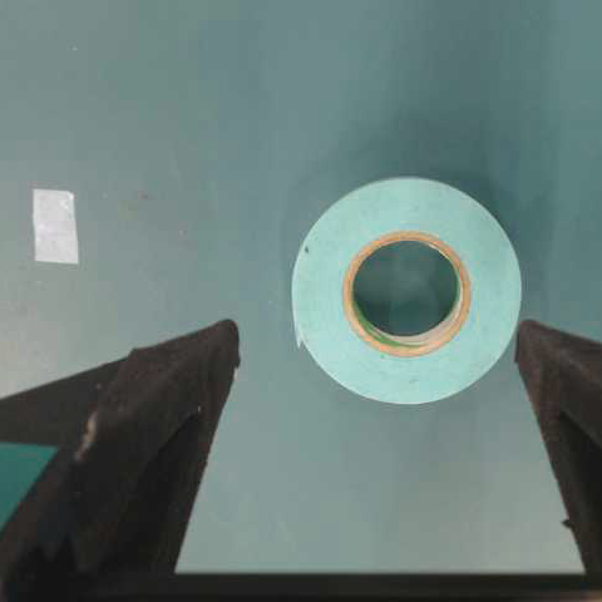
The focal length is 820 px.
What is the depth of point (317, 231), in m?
0.19
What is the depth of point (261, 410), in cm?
20.9
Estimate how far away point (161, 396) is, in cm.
12.1
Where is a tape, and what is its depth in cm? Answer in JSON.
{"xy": [427, 366], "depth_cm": 19.2}
